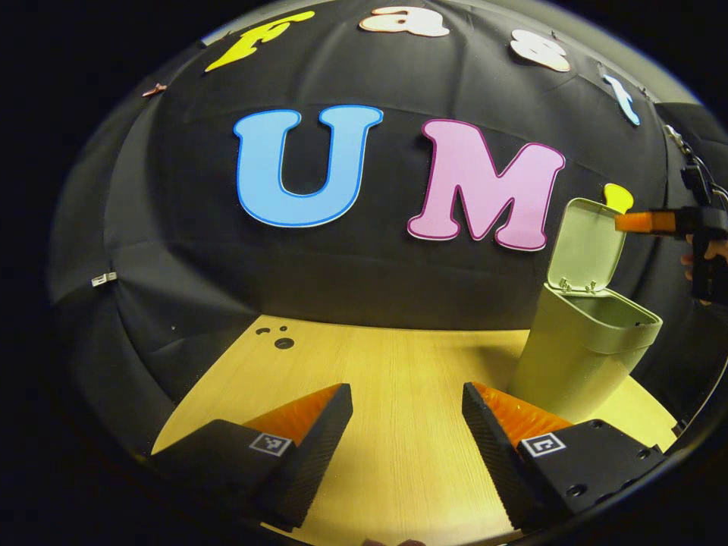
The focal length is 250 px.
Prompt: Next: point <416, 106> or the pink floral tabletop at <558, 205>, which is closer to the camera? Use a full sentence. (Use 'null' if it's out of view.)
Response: null

Prompt: Tell me how far into the scene point <209, 197> sits, measured from the camera. Use a full sentence.
Response: Point <209, 197> has a depth from the camera of 18.9 in.

Prompt: Looking at this photo, what's the depth of point <298, 450>? Use a full sentence.
Response: Point <298, 450> is at a depth of 2.7 in.

Prompt: Point to a pale wooden tabletop, then give the depth in inches. (Use 'null' if it's out of view.)
Response: <402, 379>, 19.0 in

